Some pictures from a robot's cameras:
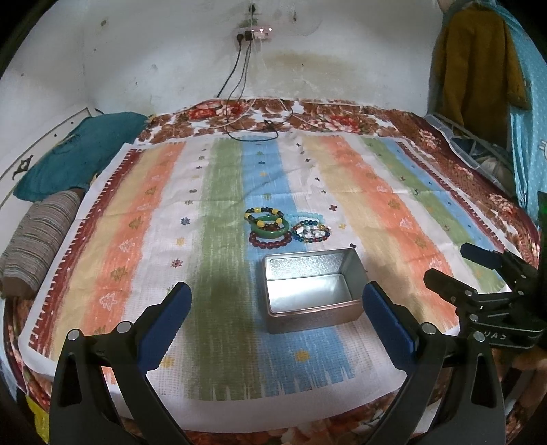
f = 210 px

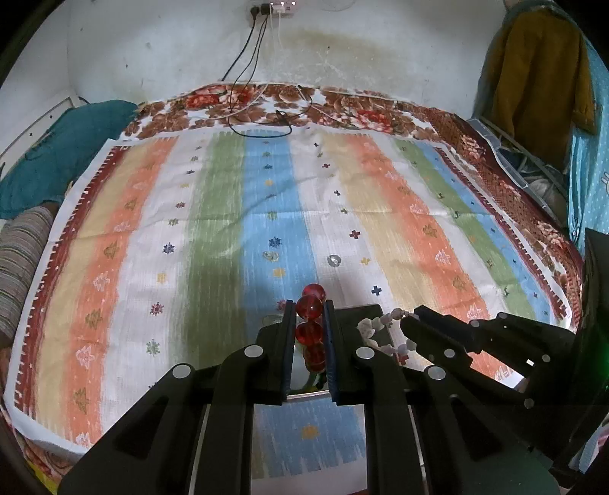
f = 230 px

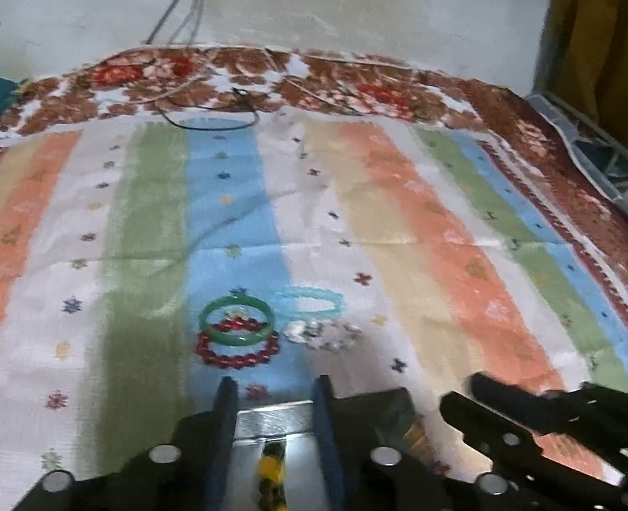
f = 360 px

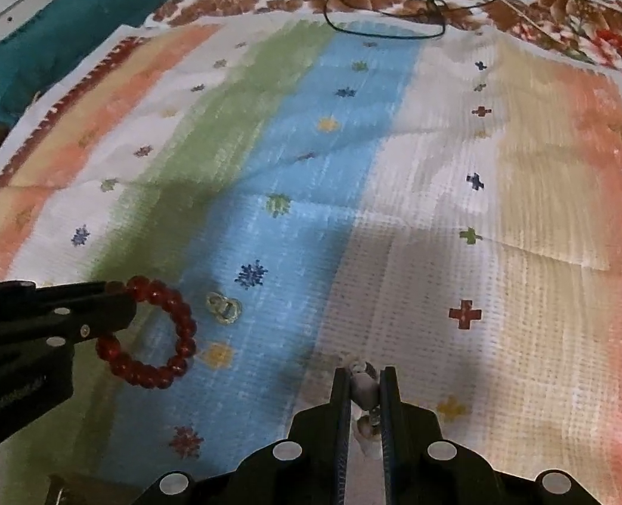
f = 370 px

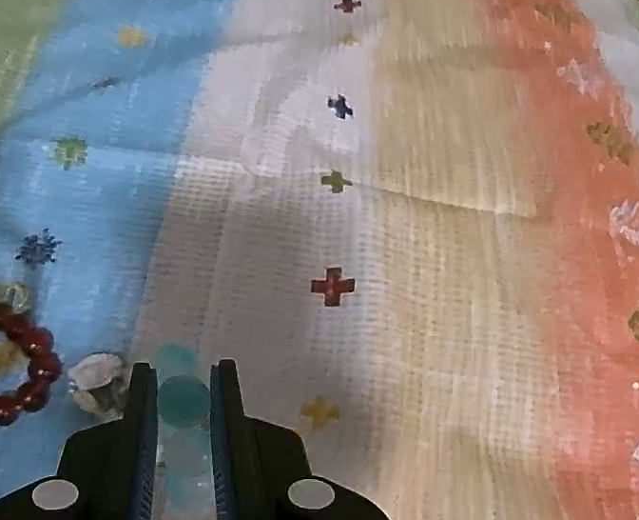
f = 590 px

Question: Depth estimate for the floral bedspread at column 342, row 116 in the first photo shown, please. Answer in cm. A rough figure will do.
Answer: 89 cm.

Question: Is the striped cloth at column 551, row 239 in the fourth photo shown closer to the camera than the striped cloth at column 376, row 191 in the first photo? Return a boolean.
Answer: True

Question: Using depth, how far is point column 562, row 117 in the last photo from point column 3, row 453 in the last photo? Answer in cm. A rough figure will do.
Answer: 37 cm.

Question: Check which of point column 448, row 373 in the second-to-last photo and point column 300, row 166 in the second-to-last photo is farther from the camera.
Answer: Point column 300, row 166 in the second-to-last photo.

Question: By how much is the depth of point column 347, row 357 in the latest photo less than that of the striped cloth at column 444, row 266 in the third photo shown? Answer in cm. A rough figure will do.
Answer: 22 cm.

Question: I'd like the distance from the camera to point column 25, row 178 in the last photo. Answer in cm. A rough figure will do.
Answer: 27 cm.

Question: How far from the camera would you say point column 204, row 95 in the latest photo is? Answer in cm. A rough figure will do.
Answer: 32 cm.

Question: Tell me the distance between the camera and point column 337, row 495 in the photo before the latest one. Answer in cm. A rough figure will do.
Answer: 6 cm.

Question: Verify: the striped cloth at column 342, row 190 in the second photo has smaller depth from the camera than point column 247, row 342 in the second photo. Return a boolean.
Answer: False

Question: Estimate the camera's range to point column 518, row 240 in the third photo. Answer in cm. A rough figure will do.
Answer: 57 cm.

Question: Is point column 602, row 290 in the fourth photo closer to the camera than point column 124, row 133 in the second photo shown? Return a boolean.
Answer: True

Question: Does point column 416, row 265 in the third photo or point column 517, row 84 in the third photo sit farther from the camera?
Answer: Point column 517, row 84 in the third photo.

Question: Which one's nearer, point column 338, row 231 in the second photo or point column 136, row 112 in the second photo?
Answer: Point column 338, row 231 in the second photo.

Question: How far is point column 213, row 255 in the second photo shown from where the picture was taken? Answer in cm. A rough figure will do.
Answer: 35 cm.

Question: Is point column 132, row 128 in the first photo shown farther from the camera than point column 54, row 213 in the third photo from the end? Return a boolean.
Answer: True

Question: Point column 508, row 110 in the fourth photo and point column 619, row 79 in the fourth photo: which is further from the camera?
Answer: Point column 619, row 79 in the fourth photo.

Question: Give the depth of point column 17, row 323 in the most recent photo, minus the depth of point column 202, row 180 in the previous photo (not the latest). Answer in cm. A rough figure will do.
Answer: -7 cm.

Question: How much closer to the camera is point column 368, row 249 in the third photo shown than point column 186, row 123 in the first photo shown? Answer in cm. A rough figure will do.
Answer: 35 cm.

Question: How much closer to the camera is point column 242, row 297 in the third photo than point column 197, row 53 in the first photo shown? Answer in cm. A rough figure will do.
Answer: 33 cm.

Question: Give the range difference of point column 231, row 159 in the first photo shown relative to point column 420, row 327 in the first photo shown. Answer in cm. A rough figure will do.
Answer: 54 cm.

